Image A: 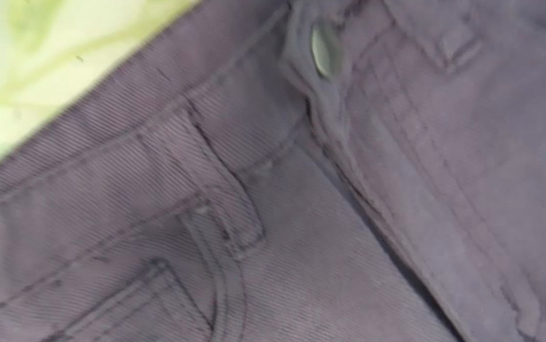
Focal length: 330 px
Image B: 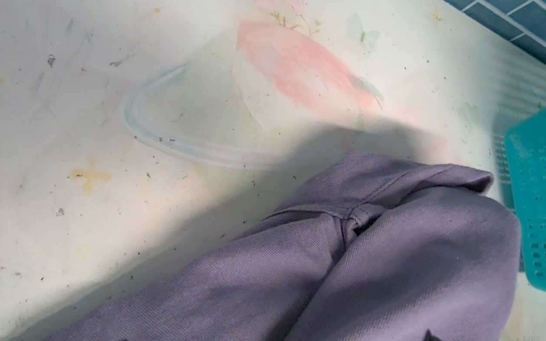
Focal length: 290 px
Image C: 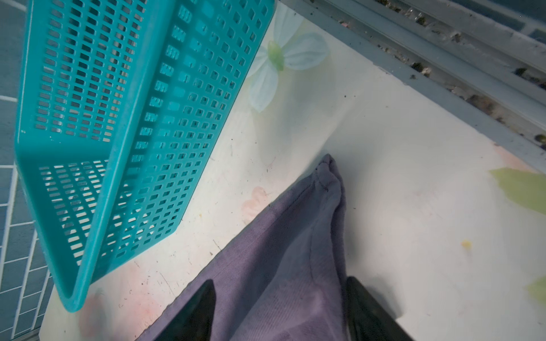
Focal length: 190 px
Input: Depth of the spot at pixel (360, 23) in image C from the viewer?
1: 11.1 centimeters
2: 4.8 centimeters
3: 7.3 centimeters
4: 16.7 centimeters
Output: 4
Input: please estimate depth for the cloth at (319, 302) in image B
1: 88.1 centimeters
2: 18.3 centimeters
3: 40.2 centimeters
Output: 2
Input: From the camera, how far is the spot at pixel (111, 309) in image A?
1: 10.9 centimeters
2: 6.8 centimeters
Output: 1
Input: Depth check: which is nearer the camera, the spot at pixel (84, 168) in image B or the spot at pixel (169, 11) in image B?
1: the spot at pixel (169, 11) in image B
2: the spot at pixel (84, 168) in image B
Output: 2
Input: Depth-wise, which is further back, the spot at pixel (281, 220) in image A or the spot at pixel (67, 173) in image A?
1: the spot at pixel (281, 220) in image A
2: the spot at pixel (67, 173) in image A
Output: 1
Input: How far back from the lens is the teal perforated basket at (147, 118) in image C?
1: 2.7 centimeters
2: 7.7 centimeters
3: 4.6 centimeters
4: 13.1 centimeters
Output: 4
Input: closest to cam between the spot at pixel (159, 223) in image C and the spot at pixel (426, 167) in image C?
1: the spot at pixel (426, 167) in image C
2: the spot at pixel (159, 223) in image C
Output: 1
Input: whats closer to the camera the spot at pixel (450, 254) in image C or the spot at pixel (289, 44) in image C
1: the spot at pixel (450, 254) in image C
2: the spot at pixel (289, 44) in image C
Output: 1
